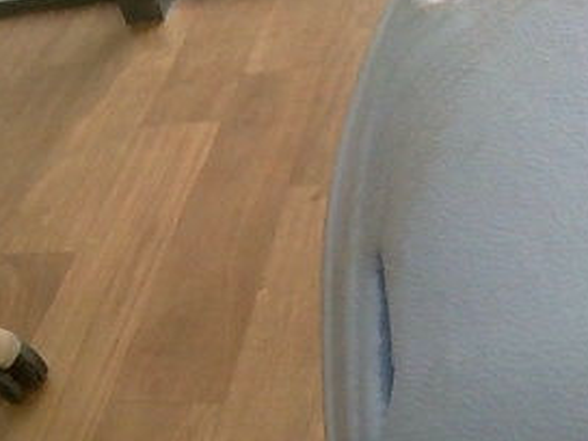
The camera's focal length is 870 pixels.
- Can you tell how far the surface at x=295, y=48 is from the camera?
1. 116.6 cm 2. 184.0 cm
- 1
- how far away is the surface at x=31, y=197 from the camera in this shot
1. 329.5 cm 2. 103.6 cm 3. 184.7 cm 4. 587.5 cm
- 2
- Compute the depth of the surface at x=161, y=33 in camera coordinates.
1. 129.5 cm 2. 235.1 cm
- 1
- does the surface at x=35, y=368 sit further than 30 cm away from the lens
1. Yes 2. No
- 1
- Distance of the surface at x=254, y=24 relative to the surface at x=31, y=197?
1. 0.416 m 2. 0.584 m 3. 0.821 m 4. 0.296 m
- 1
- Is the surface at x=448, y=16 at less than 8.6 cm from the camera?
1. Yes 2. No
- 2
